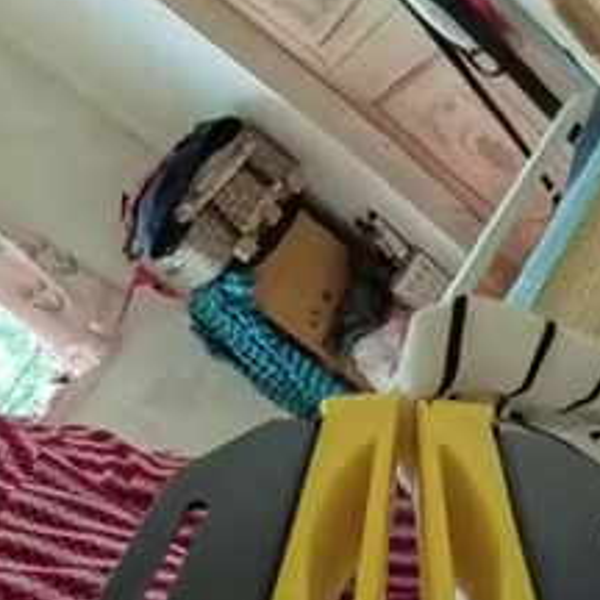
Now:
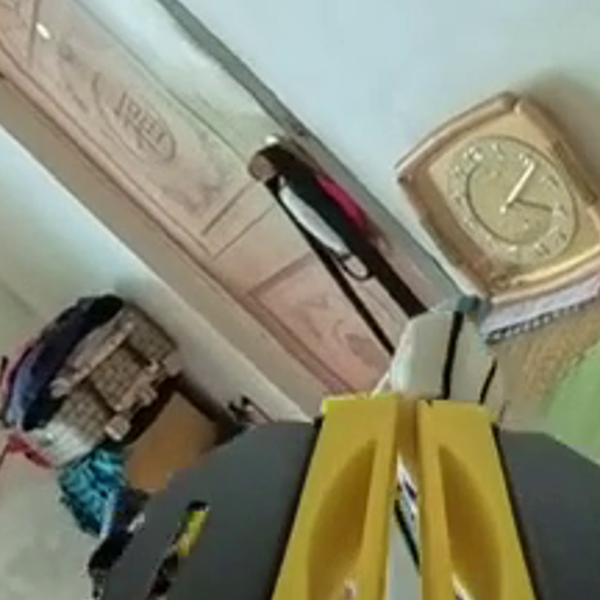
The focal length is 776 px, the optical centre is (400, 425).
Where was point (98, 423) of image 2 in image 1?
[225, 246]
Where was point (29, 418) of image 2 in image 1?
[156, 246]
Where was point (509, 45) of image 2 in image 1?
out of view
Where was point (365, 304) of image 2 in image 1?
[496, 102]
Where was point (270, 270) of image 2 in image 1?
[394, 76]
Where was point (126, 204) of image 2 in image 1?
[238, 23]
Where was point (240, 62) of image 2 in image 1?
out of view
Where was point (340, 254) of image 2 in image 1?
[468, 50]
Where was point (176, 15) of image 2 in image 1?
out of view
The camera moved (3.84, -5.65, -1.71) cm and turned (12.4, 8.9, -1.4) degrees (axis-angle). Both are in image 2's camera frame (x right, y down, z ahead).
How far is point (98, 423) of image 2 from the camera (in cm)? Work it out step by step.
Match in image 1: (225, 246)
Lens distortion: too large to triangulate
Estimated depth ≈ 219.9 cm
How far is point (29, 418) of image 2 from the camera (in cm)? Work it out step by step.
Match in image 1: (156, 246)
Lens distortion: too large to triangulate
Estimated depth ≈ 213.6 cm
